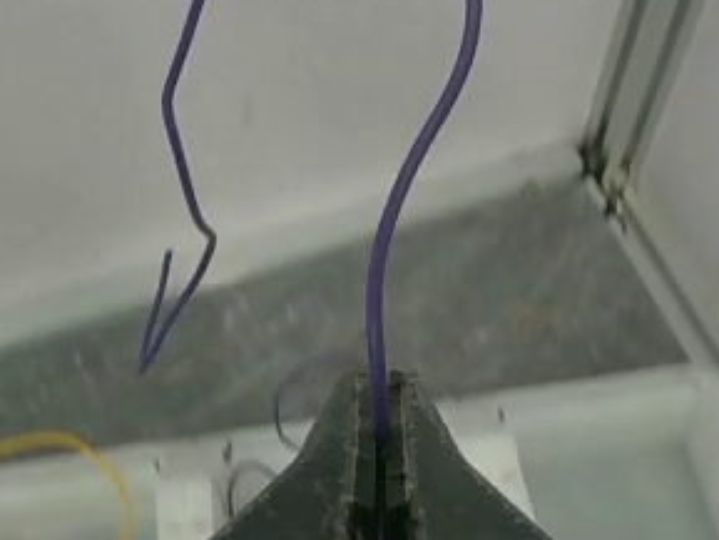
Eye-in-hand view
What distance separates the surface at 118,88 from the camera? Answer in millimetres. 436 millimetres
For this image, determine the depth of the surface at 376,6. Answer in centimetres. 45.1 centimetres
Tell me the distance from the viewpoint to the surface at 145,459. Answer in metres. 0.423 metres
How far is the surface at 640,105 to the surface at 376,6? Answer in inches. 7.1 inches
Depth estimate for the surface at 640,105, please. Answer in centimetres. 54.7 centimetres
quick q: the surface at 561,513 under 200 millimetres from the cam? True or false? false
